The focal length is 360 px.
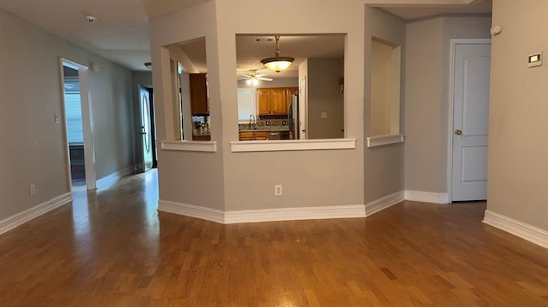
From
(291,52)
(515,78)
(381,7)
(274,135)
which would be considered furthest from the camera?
(274,135)

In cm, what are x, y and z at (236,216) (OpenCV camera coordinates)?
(-41, 67, 385)

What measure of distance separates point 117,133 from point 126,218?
12.4ft

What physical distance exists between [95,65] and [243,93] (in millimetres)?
4001

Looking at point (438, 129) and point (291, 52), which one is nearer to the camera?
point (438, 129)

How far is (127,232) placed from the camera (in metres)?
3.60

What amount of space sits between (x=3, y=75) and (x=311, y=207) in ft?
11.7

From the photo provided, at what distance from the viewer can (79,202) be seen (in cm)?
513

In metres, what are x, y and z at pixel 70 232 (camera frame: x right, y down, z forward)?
(-2.07, 0.80, 3.64)

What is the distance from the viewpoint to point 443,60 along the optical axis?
4399 mm

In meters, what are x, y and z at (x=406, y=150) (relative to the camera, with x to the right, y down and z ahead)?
(1.73, -0.04, 4.71)

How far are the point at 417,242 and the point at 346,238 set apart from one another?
61cm

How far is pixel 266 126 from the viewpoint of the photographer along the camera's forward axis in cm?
959

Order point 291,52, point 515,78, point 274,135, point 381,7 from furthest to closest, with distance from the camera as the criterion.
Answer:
point 274,135 → point 291,52 → point 381,7 → point 515,78

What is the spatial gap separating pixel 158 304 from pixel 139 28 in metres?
3.72

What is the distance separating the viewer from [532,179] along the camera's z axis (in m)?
3.10

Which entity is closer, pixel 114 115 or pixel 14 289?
pixel 14 289

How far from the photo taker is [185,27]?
3.91m

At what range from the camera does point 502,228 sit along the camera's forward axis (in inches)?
135

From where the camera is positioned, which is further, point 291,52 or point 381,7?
point 291,52

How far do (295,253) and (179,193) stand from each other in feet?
6.19

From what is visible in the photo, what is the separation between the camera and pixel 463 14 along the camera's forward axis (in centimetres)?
432

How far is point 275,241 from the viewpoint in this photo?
3.25 m
